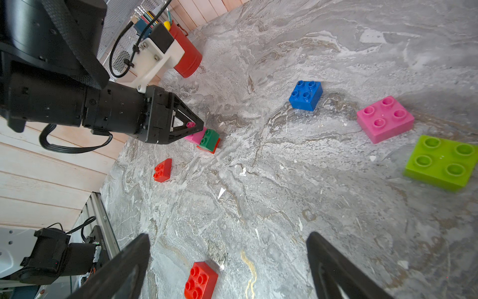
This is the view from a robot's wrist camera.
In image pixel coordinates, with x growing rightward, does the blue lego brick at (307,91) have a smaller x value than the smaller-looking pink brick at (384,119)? yes
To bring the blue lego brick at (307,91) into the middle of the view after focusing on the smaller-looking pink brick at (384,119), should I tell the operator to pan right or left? left
